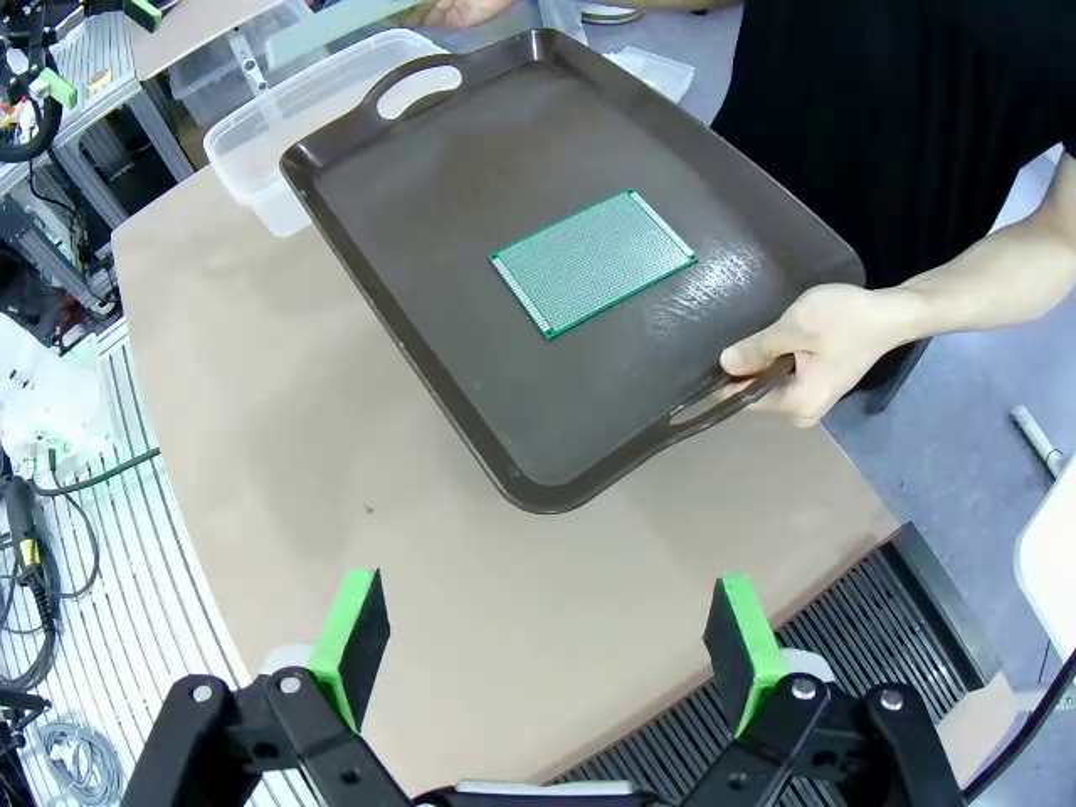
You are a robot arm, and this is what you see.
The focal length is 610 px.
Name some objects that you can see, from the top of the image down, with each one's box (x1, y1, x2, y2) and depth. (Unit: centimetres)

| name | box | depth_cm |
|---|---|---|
| clear plastic container | [170, 0, 326, 128] | 133.3 |
| clear plastic container | [205, 29, 461, 237] | 70.8 |
| clear plastic container | [605, 45, 694, 103] | 186.2 |
| green perforated circuit board | [489, 190, 696, 340] | 41.1 |
| black ridged panel | [556, 548, 980, 807] | 46.1 |

